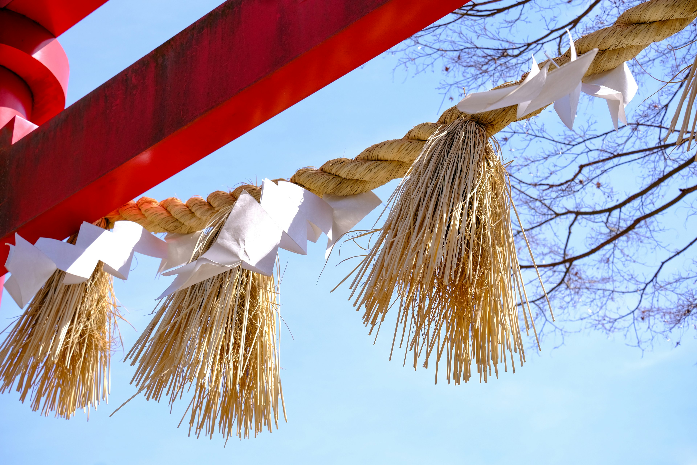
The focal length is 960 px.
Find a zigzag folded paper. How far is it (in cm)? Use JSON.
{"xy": [267, 231], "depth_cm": 192.5}
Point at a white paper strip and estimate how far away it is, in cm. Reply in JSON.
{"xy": [78, 256], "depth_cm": 207.2}
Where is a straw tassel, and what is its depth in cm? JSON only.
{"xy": [449, 259], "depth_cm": 162.1}
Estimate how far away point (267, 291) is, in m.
2.14
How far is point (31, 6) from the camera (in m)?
2.29
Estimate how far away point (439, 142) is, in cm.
180.3
